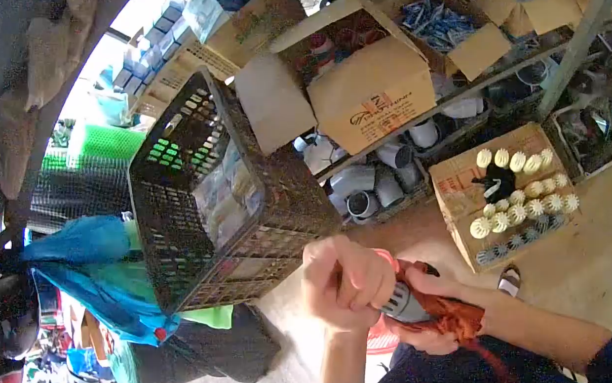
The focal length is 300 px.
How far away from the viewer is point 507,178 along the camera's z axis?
2.973 feet

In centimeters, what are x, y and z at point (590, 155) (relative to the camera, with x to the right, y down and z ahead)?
(114.6, -19.9, 83.3)

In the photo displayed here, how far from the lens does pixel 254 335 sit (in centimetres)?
146.4

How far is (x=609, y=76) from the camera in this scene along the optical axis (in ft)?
2.334

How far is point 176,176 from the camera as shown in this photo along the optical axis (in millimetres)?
853

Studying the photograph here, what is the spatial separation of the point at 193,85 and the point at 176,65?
20.6 centimetres

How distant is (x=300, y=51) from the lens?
0.662m

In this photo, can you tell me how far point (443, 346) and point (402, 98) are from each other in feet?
1.444

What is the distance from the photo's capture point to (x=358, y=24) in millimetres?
568

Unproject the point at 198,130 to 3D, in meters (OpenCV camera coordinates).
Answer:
(-0.300, -0.169, 0.790)

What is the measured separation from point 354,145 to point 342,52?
20.4cm

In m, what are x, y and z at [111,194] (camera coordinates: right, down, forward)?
(-0.951, -0.018, 1.246)

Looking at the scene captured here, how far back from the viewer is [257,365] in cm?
155.4

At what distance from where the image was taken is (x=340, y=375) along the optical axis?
28.6 centimetres

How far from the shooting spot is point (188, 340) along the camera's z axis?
1.172m
